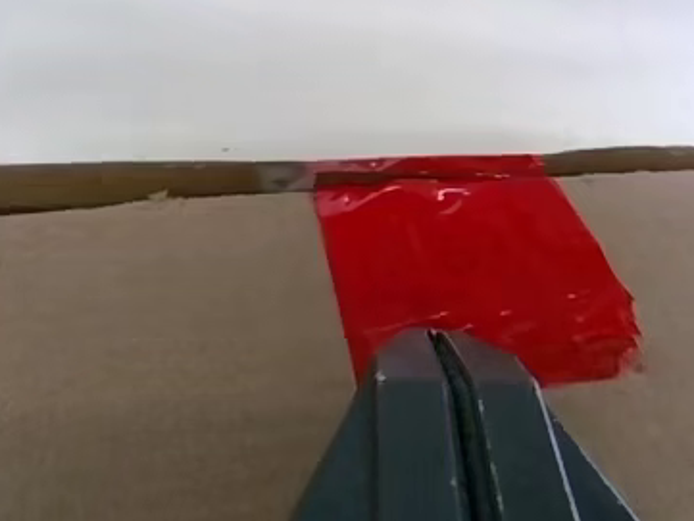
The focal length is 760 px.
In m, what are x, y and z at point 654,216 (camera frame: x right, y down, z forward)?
(0.056, -0.008, 0.136)

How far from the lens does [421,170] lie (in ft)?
0.442

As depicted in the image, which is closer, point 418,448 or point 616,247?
point 418,448

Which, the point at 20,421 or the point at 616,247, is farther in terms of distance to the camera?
the point at 616,247

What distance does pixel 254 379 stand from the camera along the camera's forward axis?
0.332ft

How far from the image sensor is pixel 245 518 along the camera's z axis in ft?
0.292

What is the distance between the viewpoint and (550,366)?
0.109 metres

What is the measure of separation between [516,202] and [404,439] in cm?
7.5

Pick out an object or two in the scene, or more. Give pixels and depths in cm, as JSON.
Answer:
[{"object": "tape", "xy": [466, 248], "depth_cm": 12.2}]

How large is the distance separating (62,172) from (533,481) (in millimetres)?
93

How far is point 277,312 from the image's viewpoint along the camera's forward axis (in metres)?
0.108

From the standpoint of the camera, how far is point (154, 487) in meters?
0.090

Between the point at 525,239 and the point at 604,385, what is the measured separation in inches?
1.12

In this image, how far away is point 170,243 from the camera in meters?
0.115

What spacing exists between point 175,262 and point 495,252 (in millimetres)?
50

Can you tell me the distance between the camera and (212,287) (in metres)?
0.110

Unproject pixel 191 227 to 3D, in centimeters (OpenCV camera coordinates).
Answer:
(-2.4, -0.5, 11.7)
